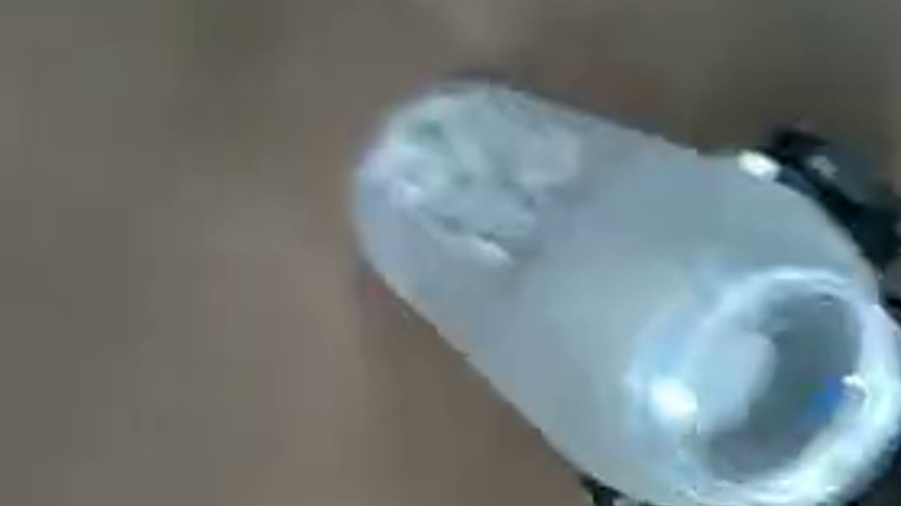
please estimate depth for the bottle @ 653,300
301mm

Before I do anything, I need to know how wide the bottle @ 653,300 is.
89mm

